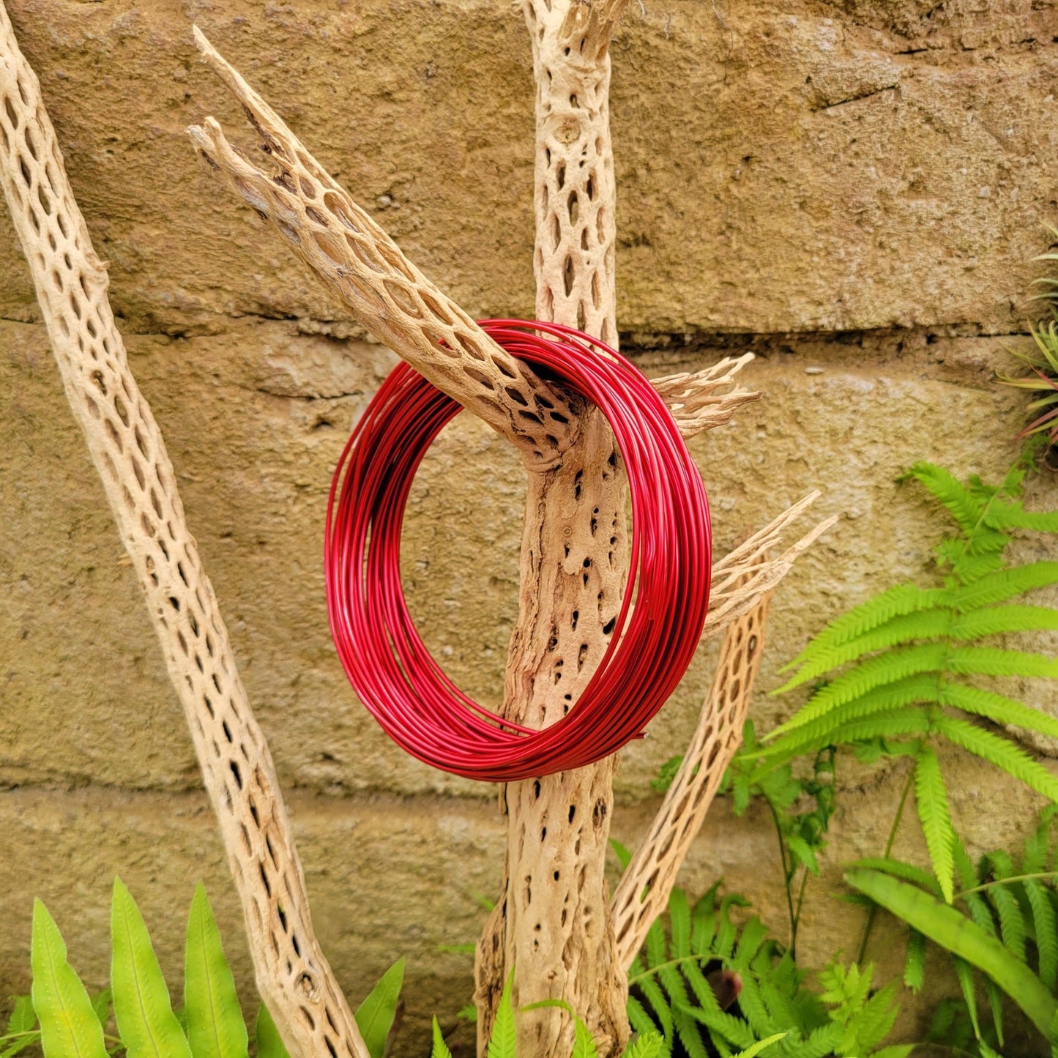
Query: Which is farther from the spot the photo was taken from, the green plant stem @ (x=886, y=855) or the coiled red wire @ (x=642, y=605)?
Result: the green plant stem
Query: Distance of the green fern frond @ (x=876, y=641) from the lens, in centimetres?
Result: roughly 40.0 centimetres
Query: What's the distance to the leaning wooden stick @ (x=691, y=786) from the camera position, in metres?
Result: roughly 0.381 metres
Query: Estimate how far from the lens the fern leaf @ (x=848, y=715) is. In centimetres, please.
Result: roughly 40.9 centimetres
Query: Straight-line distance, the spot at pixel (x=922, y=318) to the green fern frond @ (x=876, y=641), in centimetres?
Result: roughly 9.8 centimetres
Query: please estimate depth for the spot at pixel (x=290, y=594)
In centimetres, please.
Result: roughly 41.2 centimetres
